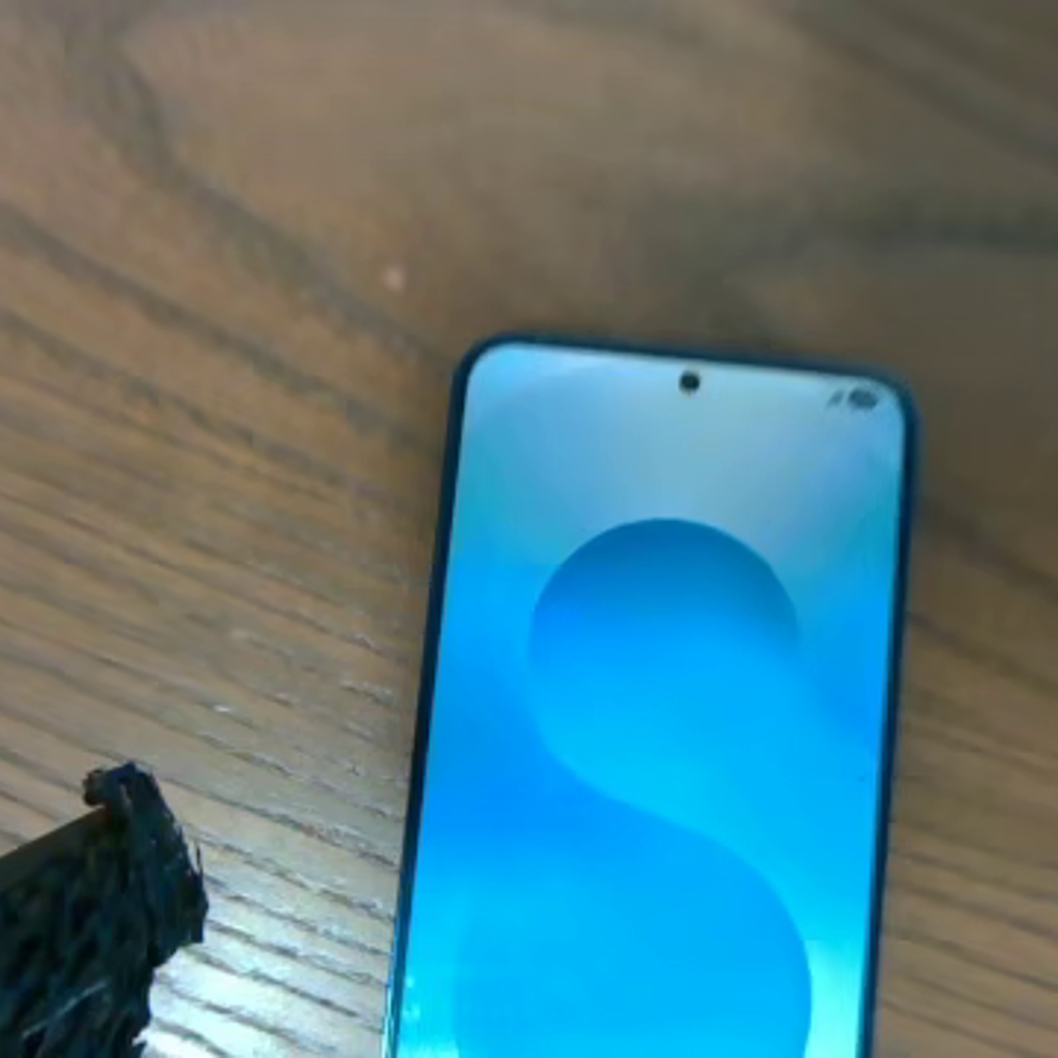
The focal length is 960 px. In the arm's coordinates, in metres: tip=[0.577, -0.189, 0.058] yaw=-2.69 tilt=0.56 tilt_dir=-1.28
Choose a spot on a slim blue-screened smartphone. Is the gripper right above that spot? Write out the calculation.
Slim blue-screened smartphone: pixel (650, 803)
Where the gripper would land: (595, 781)
Gap right in the image ~ 0.009 m
Gap up in the image ~ -0.003 m
Image right, in the arm's axes = (cos(yaw), sin(yaw)) = (cos(-2.69), sin(-2.69)) = (-0.900, -0.436)
Image up, in the arm's axes = (-sin(yaw), cos(yaw)) = (0.436, -0.900)
Move = gap right * image right + gap up * image up = 0.009 * (-0.900, -0.436) + (-0.003) * (0.436, -0.900) = (-0.009, -0.001) m
New position = tip + move = (0.577, -0.189) + (-0.009, -0.001) = (0.568, -0.190) m
Length of the move = sqrt((-0.009)**2 + (-0.001)**2) = 0.009 m
Lined up (within 0.02 m)? 0.009 < 0.02, so yes
